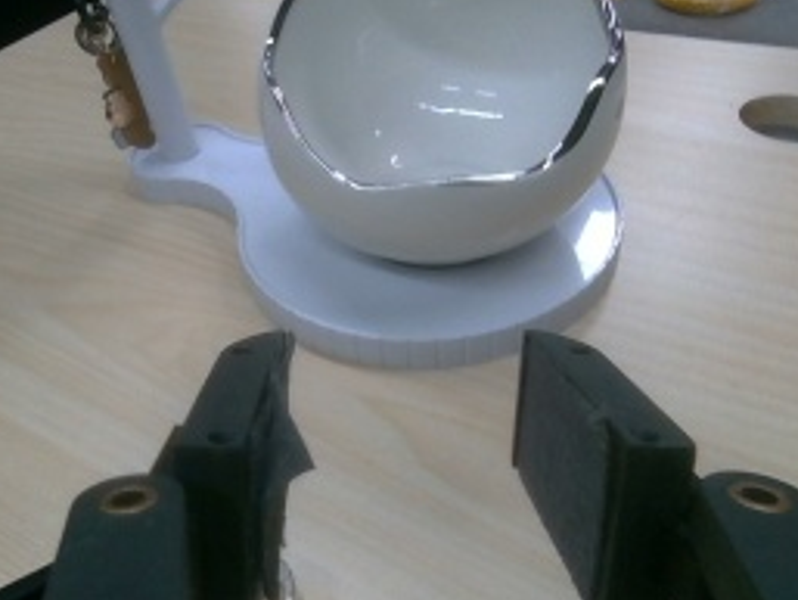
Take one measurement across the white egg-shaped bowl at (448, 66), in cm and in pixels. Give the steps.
Real size ≈ 12.1 cm
Opposite edges: (262, 115), (619, 115)
Size in the image = 619 − 262 = 357 px
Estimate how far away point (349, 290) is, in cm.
27.0
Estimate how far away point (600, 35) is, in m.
0.24
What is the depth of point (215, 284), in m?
0.30
